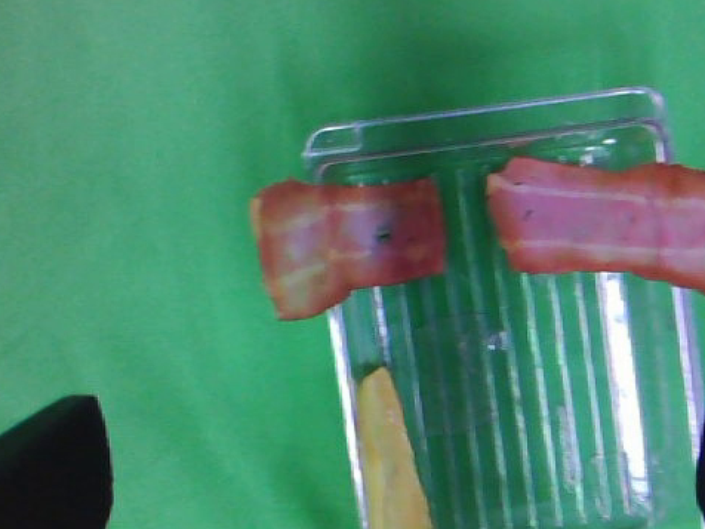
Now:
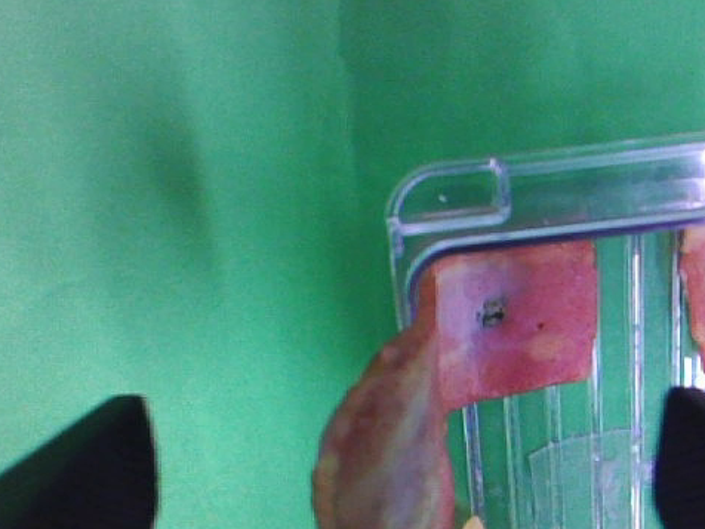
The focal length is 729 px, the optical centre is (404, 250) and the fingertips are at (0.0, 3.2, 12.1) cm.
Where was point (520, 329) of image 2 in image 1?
[399, 242]
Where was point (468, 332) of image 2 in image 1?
[369, 245]
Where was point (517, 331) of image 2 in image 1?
[397, 243]
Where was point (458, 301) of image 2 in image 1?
[361, 226]
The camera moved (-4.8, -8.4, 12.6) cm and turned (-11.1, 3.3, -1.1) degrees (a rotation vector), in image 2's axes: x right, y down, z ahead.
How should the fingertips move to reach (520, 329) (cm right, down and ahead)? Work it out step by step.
Match in image 1: (399, 242)
Lens distortion: small
Corrected for the turn = (399, 242) rotated by (11.1, -3.3, 1.1) degrees = (358, 98)
Parallax in y = 98 - 329 = -231 px
Pixels from centre = 98 - 250 = -152 px
Depth = (focal length * move down - pixels from centre * move ahead) / parallax = (729 * (-8.4) - (-152) * 12.6) / (-231) = (-6123.6 - (-1915.2)) / (-231) = -4208.4 / (-231) = 18.2 cm
Right of the camera = (x - centre x) * depth / focal length = (520 - 404) * 18.2 / 729 = 2.9 cm
Down from the camera = (y - centre y) * depth / focal length = (329 - 250) * 18.2 / 729 = 2.0 cm
Offset = (right, down, depth) - fingertips = (2.9, 2.0, 18.2) - (0.0, 3.2, 12.1) = (2.9, -1.2, 6.1) cm
Between the fingers? no
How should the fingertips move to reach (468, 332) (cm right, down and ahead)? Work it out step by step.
Match in image 1: (369, 245)
Lens distortion: small
Corrected for the turn = (369, 245) rotated by (11.1, -3.3, 1.1) degrees = (327, 100)
Parallax in y = 100 - 332 = -232 px
Pixels from centre = 100 - 250 = -150 px
Depth = (focal length * move down - pixels from centre * move ahead) / parallax = (729 * (-8.4) - (-150) * 12.6) / (-232) = (-6123.6 - (-1890)) / (-232) = -4233.6 / (-232) = 18.2 cm
Right of the camera = (x - centre x) * depth / focal length = (468 - 404) * 18.2 / 729 = 1.6 cm
Down from the camera = (y - centre y) * depth / focal length = (332 - 250) * 18.2 / 729 = 2.0 cm
Offset = (right, down, depth) - fingertips = (1.6, 2.0, 18.2) - (0.0, 3.2, 12.1) = (1.6, -1.2, 6.1) cm
Between the fingers? no
